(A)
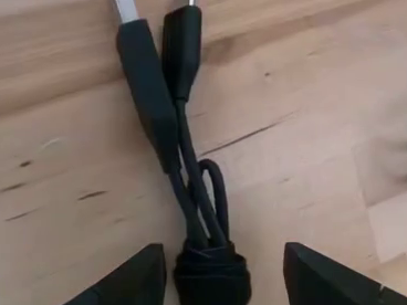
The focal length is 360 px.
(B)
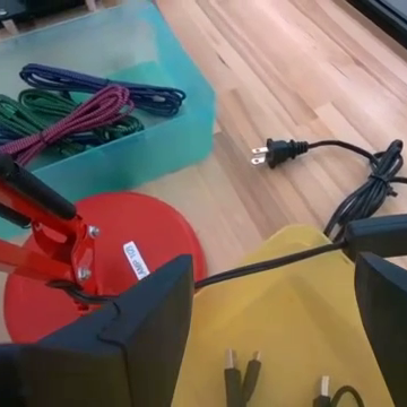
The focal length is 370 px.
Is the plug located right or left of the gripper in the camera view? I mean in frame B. right
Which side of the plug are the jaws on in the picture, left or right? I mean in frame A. right
